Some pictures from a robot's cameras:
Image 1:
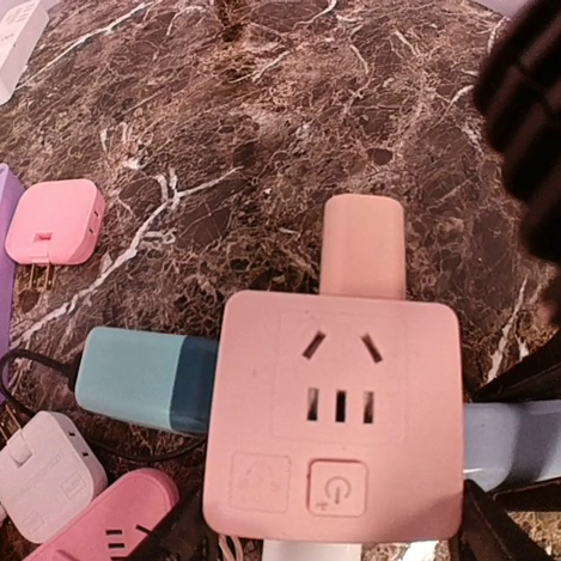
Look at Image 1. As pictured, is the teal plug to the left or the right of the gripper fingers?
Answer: left
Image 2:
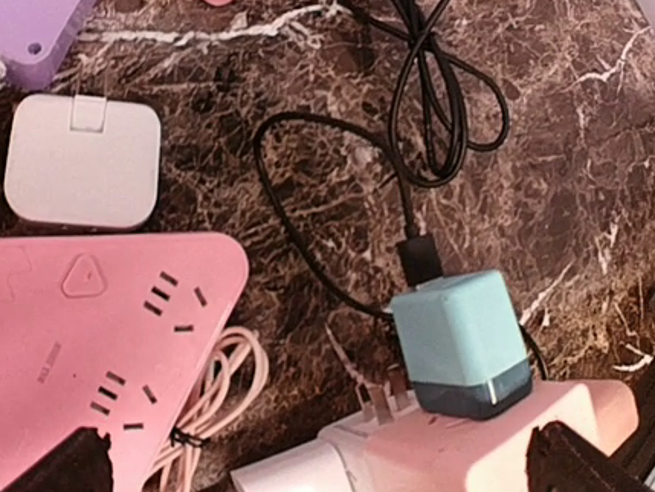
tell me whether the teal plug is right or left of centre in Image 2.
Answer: right
